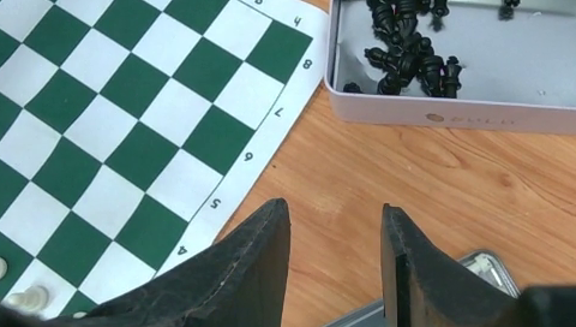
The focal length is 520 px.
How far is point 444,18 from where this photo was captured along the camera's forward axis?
35.2cm

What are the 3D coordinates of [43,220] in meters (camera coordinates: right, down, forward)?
(-0.160, 0.037, 0.364)

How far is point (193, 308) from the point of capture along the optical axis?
7.9cm

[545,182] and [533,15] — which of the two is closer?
[545,182]

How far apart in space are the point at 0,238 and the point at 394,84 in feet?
0.915

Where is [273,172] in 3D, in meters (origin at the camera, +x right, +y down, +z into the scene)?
(-0.009, 0.006, 0.347)

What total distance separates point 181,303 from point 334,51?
28.3 cm

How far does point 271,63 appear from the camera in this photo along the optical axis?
36.2cm

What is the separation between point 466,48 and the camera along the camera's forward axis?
1.131ft

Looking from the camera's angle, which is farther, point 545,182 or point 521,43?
point 521,43

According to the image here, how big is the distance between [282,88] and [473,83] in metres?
0.131

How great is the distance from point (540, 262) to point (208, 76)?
0.253 meters

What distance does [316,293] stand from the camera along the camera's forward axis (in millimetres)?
325

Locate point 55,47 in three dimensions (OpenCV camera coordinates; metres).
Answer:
(-0.166, -0.084, 0.393)

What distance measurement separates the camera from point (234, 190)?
0.347 meters

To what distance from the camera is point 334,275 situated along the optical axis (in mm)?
326

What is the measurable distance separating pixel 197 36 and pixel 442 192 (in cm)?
20.4

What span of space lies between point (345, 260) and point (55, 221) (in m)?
0.194

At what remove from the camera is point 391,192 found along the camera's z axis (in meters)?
0.331

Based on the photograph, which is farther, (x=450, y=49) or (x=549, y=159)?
(x=450, y=49)

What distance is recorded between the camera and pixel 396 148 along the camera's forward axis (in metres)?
0.337
